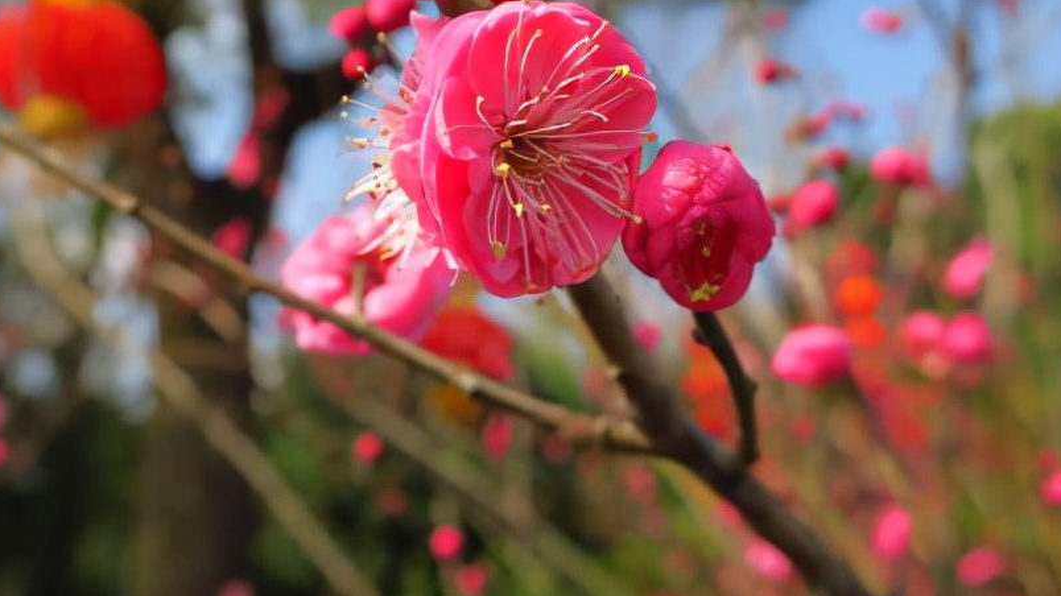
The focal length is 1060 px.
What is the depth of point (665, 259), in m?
0.095
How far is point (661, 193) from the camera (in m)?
0.095
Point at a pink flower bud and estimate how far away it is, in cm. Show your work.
Pixel: (698, 224)
Endpoints: (685, 141), (713, 310)
Size in the image = √((713 − 685)² + (310 − 141)²) = 171 px
Real size ≈ 1.5 cm
Distance from the camera = focal length × real size / size in the image = 1060 × 1.5 / 171 = 9.3 cm
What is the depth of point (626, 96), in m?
0.100
